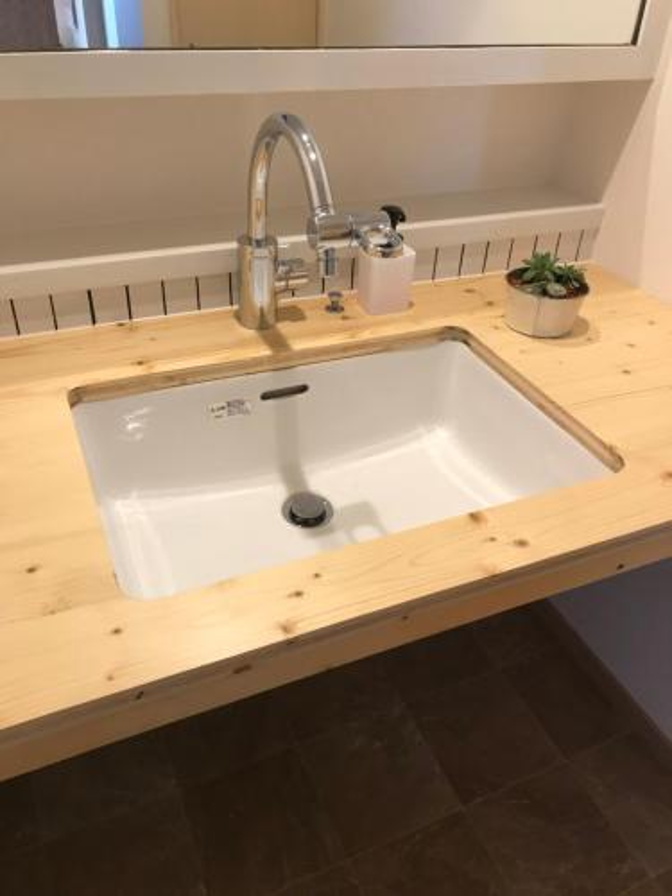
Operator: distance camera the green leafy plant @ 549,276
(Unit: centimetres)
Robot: 143.3 cm
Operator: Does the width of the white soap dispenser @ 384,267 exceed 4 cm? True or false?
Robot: true
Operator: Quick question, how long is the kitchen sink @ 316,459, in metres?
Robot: 0.606 m
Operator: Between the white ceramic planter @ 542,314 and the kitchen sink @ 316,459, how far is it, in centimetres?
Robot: 34.3 cm
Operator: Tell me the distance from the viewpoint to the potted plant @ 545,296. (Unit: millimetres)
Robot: 1417 mm
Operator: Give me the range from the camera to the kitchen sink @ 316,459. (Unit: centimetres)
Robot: 144.5 cm
